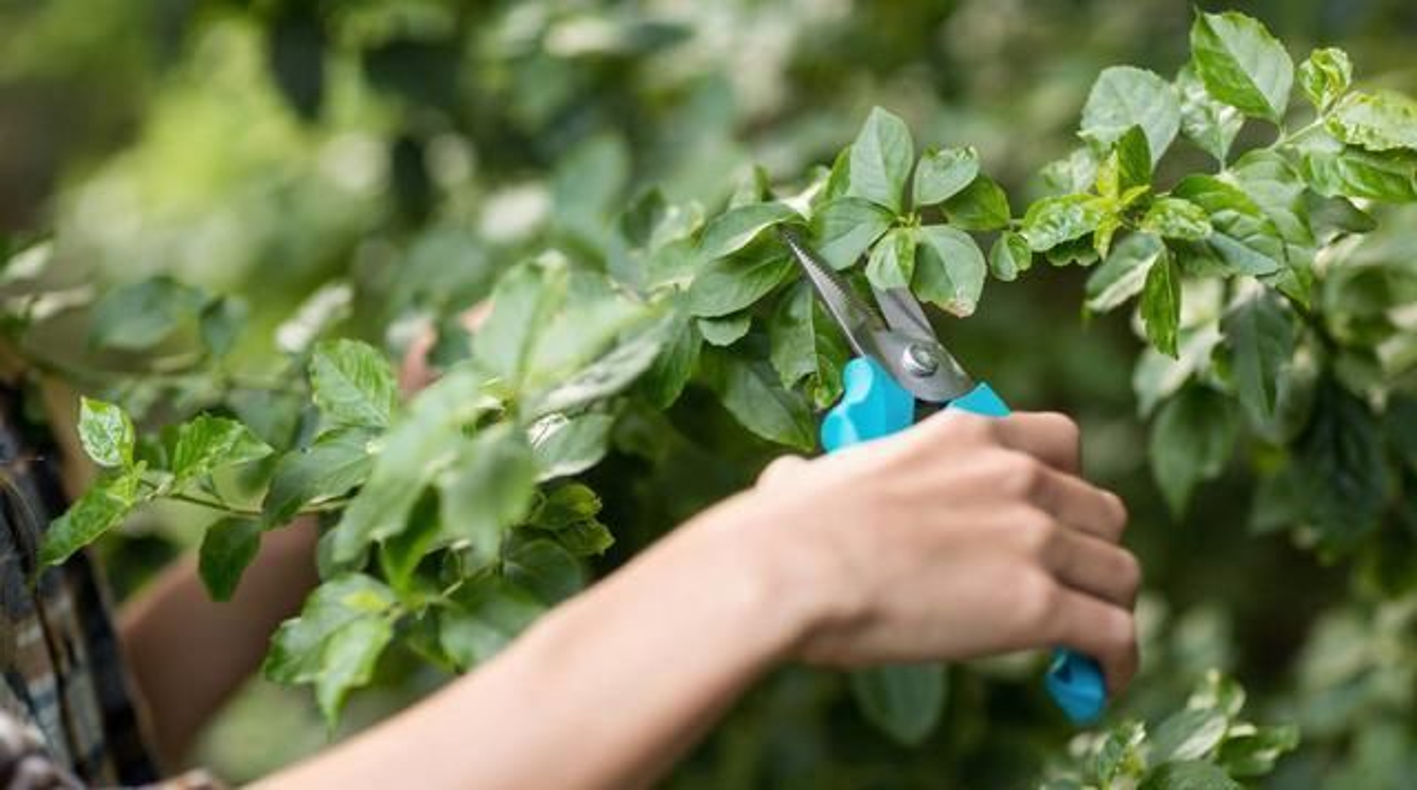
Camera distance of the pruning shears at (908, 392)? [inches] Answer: 31.7 in
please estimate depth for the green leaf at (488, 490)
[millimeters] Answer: 721 mm
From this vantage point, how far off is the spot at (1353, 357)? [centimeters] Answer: 102.7 cm
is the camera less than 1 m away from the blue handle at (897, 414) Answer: yep
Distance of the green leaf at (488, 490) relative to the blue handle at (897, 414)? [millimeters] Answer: 140 mm
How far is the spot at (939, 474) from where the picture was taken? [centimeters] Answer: 73.4 cm
